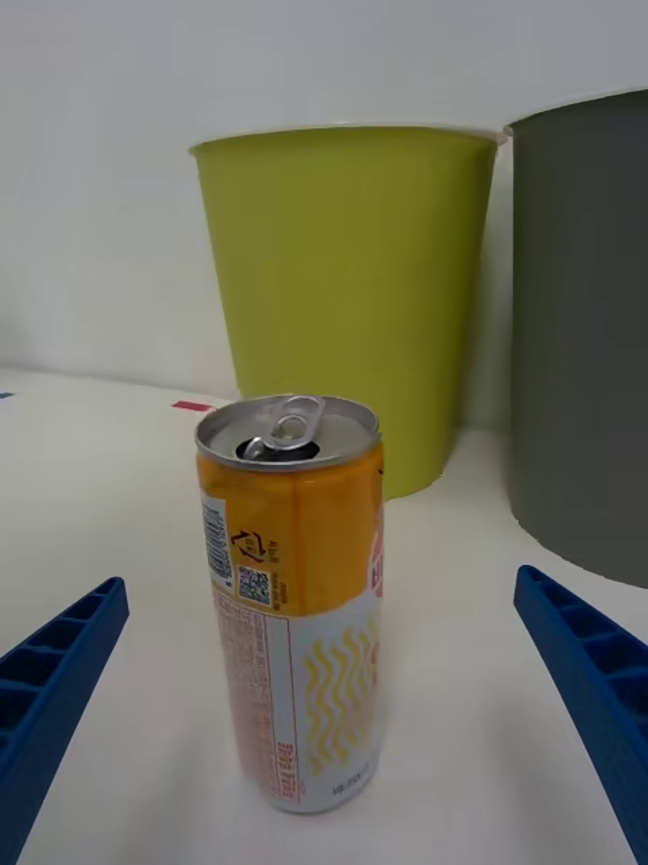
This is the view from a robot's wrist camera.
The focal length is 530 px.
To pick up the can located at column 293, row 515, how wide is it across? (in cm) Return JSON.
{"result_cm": 4.9}

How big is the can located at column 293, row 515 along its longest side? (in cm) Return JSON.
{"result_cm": 13.8}

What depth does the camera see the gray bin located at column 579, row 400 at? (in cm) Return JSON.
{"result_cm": 26.7}

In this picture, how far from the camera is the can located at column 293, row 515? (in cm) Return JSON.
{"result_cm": 13.1}

